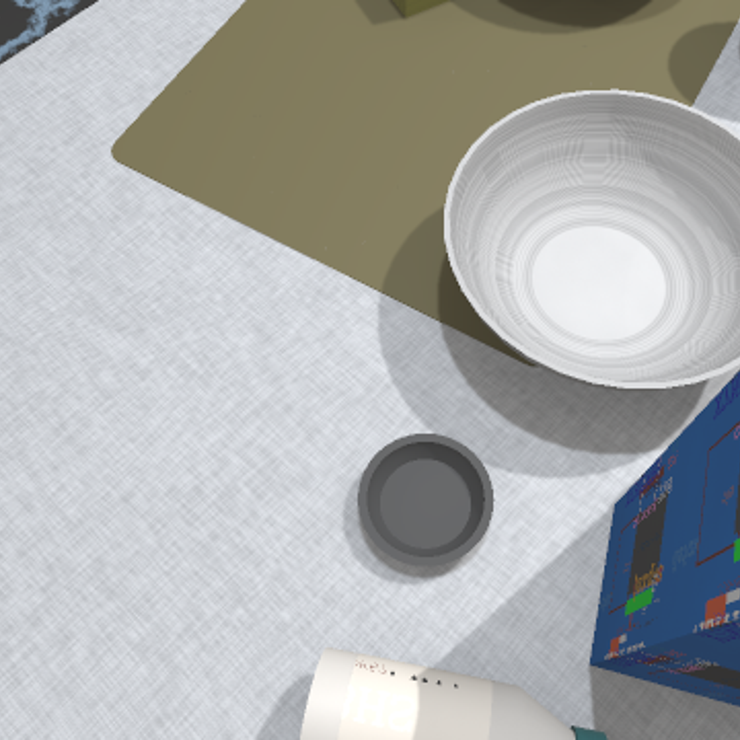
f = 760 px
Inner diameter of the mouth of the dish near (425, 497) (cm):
5.9
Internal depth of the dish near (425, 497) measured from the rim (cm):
1.0
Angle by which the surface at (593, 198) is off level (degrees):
35
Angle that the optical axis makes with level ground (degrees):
65
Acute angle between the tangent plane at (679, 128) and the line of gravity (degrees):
21
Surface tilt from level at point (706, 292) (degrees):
38
